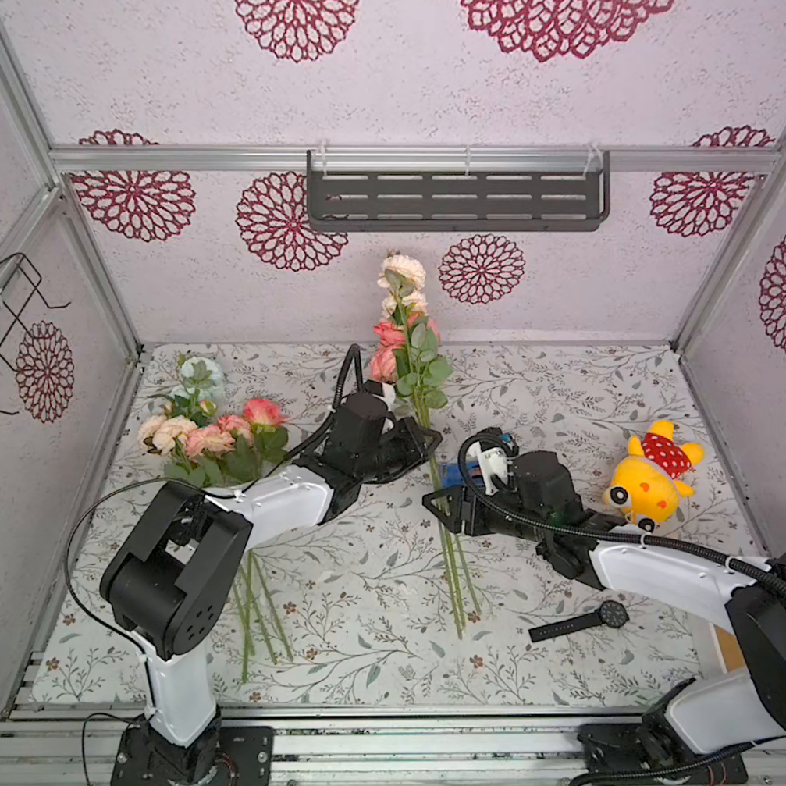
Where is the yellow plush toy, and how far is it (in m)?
(647, 485), 0.933 m
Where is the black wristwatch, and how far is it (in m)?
(613, 613), 0.873 m
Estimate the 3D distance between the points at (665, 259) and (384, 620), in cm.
85.1
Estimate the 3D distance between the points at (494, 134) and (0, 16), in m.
0.728
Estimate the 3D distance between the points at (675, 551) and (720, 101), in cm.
73.4
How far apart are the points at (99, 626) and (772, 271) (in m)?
1.249
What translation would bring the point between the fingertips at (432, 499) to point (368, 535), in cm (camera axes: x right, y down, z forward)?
-9.9, 7.7, 9.5
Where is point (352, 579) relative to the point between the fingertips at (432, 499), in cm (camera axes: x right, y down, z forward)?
-12.3, 13.5, 4.8
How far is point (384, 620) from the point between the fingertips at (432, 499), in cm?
19.6
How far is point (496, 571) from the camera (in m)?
0.921
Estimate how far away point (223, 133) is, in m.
0.930
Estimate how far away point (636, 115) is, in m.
0.916
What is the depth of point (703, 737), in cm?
61.3
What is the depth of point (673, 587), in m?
0.552
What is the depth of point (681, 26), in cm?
81.7
